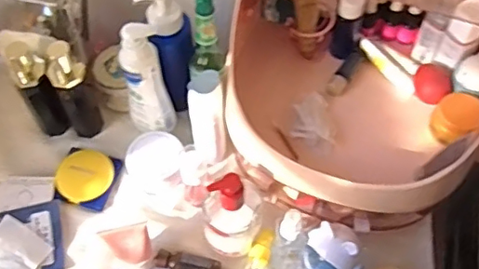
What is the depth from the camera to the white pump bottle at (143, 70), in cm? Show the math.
Opposite edges: (127, 23), (158, 130)
Actual size across the view ≈ 14.6 cm
Size in the image = √((158 − 127)² + (130 − 23)²) = 111 px
Focal length ≈ 570 px
Distance from the camera = focal length × actual size / size in the image = 570 × 14.6 / 111 = 75.0 cm
